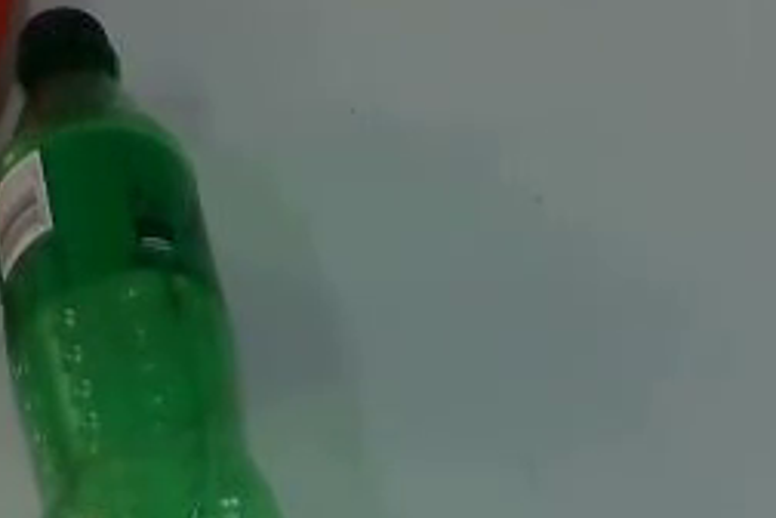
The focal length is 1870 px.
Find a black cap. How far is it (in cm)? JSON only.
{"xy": [63, 38], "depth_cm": 58.0}
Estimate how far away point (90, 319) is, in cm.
48.2
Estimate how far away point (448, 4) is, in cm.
66.1
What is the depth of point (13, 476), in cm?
52.3
